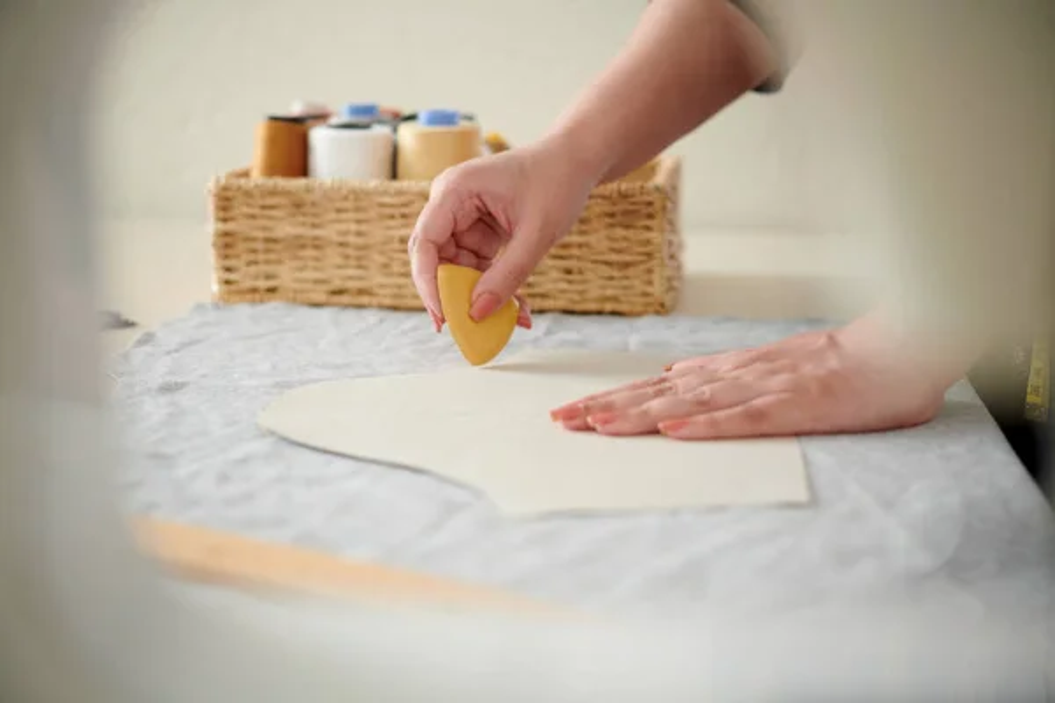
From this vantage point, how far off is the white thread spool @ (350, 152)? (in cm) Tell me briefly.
117.6 centimeters.

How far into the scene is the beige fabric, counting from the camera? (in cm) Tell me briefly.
It's about 83.3 centimeters away.

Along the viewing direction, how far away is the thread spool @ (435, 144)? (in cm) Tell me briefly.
I'd say 118.1 centimeters.

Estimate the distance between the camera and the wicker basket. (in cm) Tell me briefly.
Depth: 114.9 centimeters.

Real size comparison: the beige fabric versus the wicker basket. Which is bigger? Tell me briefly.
The wicker basket, I'd say.

